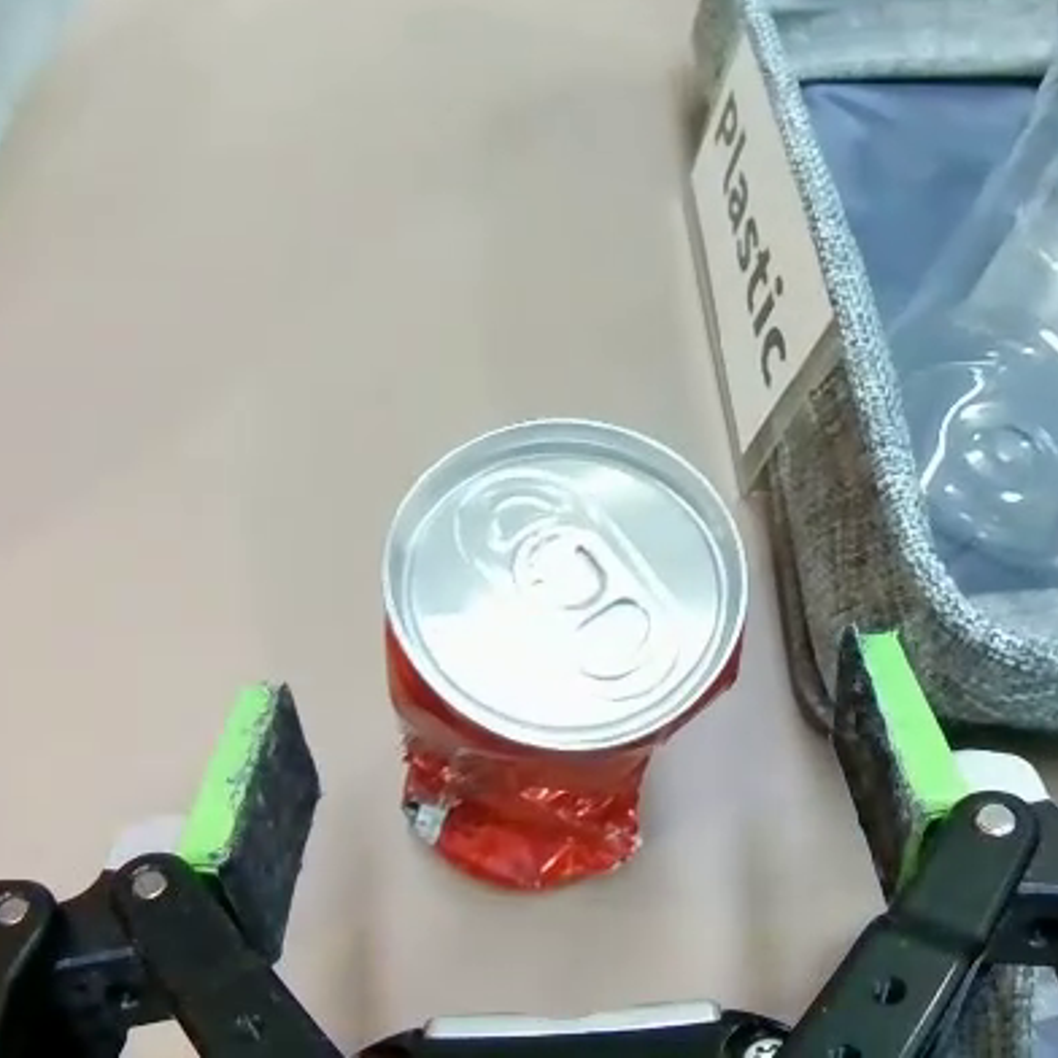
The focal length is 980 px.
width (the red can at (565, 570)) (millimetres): 48
